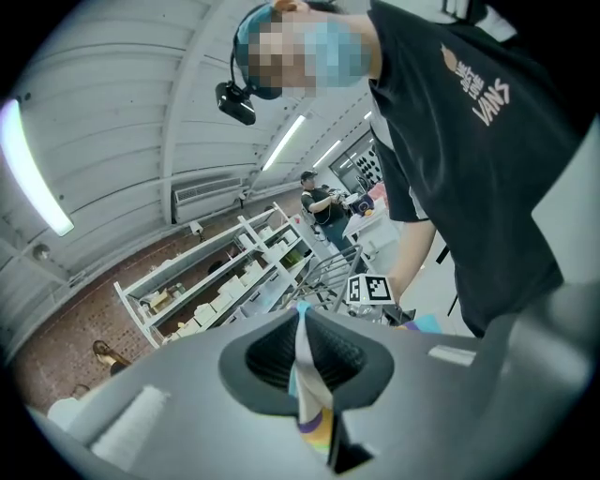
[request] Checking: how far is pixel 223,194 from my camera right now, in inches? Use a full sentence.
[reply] From the lens, pixel 223,194 is about 93.4 in away.
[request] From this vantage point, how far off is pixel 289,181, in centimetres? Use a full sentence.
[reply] From the lens, pixel 289,181 is about 481.2 cm away.
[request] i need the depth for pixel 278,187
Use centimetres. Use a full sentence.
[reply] Relative to the camera, pixel 278,187 sits at a depth of 389.7 cm.
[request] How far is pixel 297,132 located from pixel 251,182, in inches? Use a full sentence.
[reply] The vector from pixel 297,132 to pixel 251,182 has a length of 61.0 in.
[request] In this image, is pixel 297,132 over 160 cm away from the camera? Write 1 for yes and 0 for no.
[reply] 1
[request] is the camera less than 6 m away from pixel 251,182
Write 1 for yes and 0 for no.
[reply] 1
